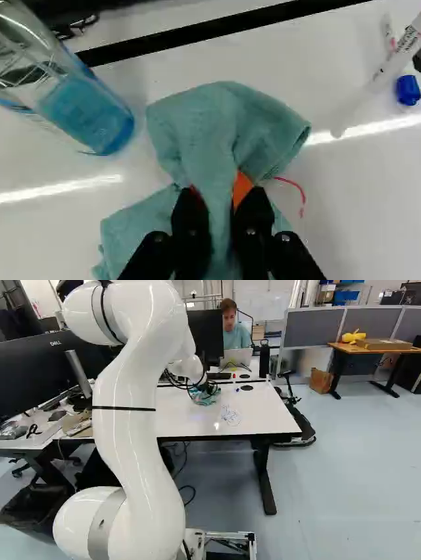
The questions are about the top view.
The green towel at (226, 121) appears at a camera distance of 0.14m.
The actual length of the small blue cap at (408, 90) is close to 0.03m.
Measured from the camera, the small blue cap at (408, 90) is 0.21m away.
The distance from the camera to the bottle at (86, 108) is 0.18m.
